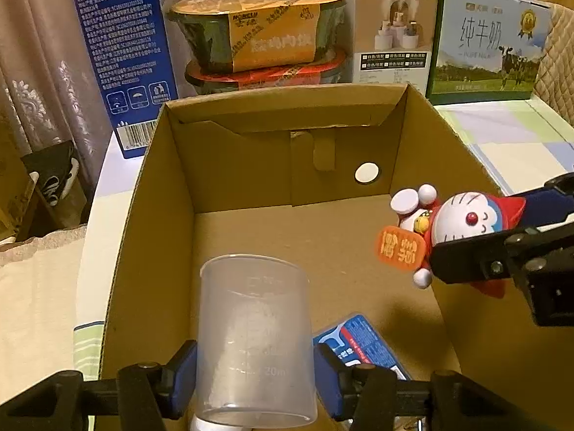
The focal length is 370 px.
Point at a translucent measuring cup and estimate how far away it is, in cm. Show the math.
Position in the image: (255, 342)
Edge pixels: (197, 341), (311, 341)
Span in the image = 311 − 197 = 114 px
Real span ≈ 4.6 cm
Distance from the camera = focal length × real span ÷ span in the image = 370 × 4.6 ÷ 114 = 14.9 cm
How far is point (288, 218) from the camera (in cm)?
35.2
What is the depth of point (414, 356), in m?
0.253
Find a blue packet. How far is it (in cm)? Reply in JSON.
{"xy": [365, 342], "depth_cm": 23.3}
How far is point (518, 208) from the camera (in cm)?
14.0
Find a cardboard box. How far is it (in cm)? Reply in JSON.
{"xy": [150, 225], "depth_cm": 21.6}
